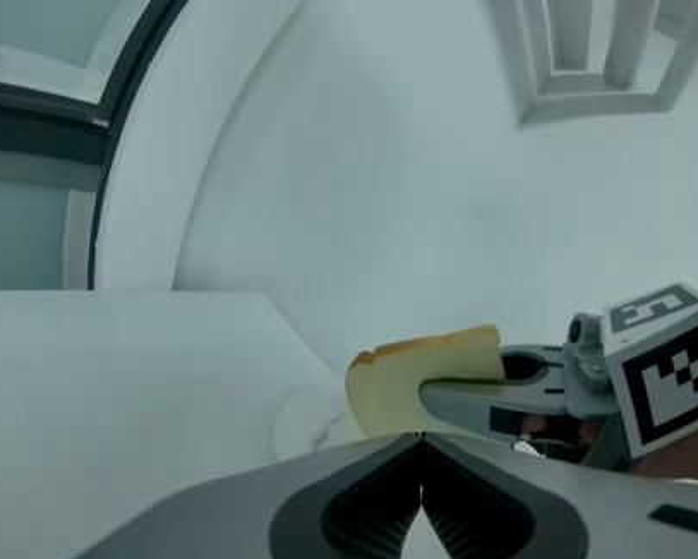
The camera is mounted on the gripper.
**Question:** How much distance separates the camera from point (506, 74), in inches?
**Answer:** 23.9 in

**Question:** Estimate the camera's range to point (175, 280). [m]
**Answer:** 0.417 m

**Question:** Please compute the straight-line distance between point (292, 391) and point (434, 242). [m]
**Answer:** 0.770 m

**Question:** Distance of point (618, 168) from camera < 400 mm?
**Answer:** no

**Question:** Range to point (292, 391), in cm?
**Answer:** 31.4 cm

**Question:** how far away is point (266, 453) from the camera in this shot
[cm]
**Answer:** 22.7 cm

